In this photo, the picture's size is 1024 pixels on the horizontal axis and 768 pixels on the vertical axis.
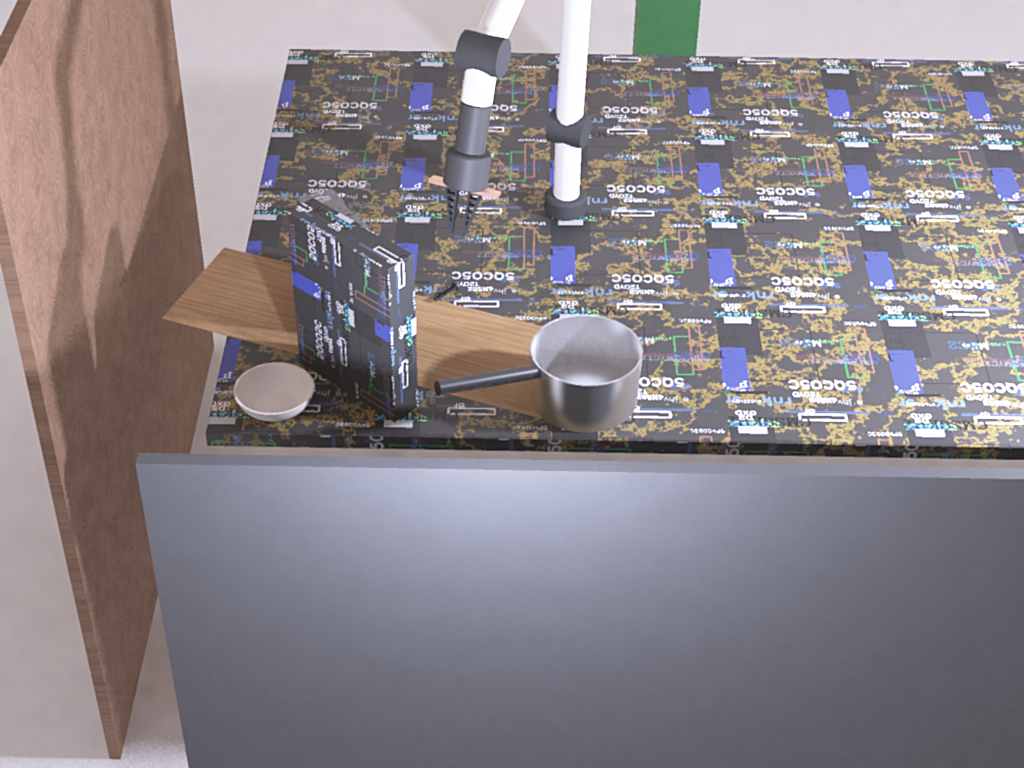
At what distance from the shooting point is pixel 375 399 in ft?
8.679

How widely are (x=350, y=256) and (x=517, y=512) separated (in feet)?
1.644

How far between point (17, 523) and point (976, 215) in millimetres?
1987

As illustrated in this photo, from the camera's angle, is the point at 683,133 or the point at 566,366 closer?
the point at 566,366

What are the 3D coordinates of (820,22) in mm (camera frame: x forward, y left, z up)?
(5219, -925, 1083)

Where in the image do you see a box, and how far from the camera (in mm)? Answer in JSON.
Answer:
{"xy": [354, 308], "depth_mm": 2562}

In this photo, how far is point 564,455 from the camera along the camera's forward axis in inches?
147.50

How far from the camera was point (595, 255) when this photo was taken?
9.765 ft

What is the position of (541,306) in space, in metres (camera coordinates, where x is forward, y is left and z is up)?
(2.866, -0.049, 0.128)

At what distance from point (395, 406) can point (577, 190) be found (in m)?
0.629

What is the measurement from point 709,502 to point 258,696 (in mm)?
726

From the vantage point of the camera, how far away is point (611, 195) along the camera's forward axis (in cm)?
311.6

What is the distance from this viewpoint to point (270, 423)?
2.638 meters

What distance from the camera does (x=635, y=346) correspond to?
2.663 meters

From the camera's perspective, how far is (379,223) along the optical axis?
9.976 ft

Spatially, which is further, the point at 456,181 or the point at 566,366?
the point at 566,366

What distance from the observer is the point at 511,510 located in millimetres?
2230

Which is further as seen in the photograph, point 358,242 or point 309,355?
point 309,355
